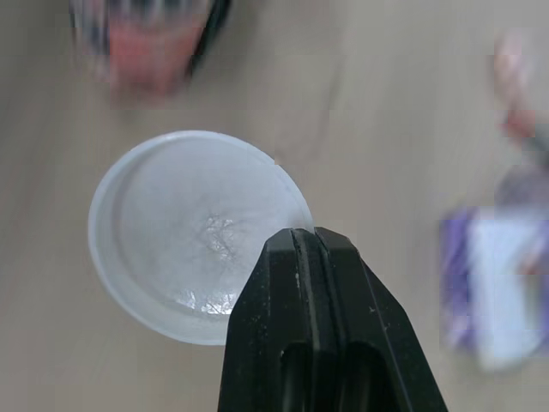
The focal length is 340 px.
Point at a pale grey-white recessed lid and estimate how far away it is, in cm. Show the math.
Pixel: (185, 210)
Opposite edges: (125, 308), (253, 147)
Apparent size = √((253 − 125)² + (308 − 147)²) = 206 px
True size ≈ 6.5 cm
Distance from the camera = focal length × true size / apparent size = 340 × 6.5 / 206 = 10.7 cm
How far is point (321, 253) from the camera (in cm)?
7.7
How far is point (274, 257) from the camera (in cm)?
7.3
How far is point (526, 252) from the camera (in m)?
0.287
